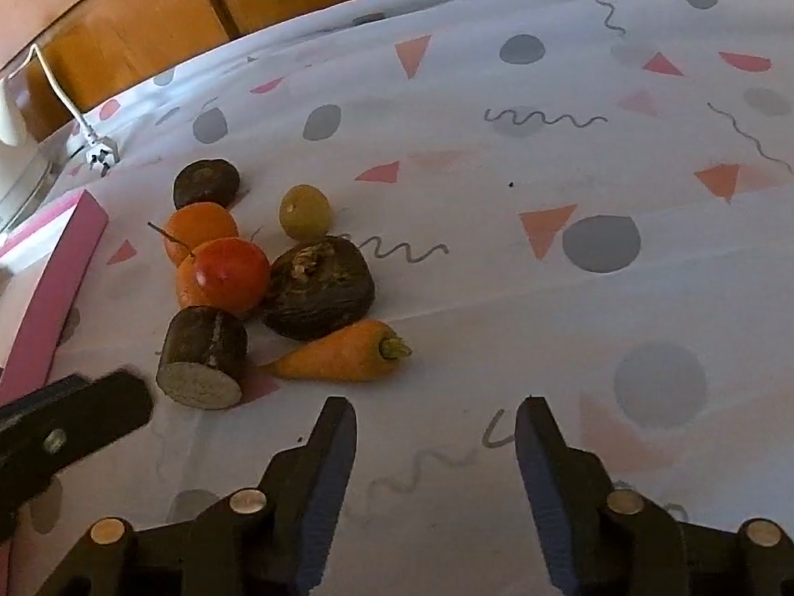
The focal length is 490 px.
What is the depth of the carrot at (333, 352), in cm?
17.3
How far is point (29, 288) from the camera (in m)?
0.285
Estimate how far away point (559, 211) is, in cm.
19.7
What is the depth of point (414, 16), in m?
0.368
